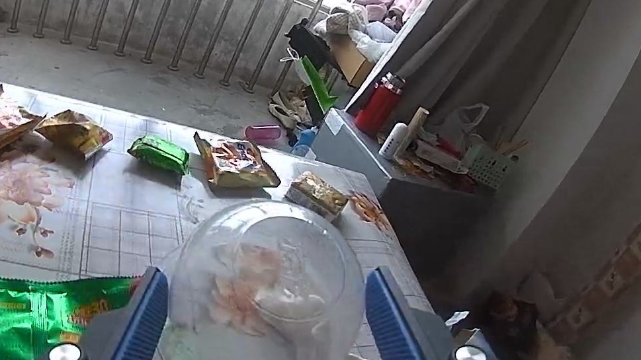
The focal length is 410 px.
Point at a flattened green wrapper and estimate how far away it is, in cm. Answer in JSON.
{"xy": [30, 328], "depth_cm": 24.5}
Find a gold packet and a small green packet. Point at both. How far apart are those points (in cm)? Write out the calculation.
Gold packet: pixel (318, 193), depth ≈ 53.6 cm
Small green packet: pixel (159, 153), depth ≈ 47.6 cm
Difference in the image plane ≈ 20.3 cm
Depth difference = 53.6 − 47.6 = 6.0 cm
Straight-line distance = √(difference in the image plane² + depth difference²) = √(20.3² + 6.0²) = 21.2 cm
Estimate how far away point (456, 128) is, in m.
1.234
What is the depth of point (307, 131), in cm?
166.1
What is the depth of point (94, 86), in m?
1.584
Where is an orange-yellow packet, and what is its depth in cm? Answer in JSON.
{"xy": [235, 163], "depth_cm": 52.3}
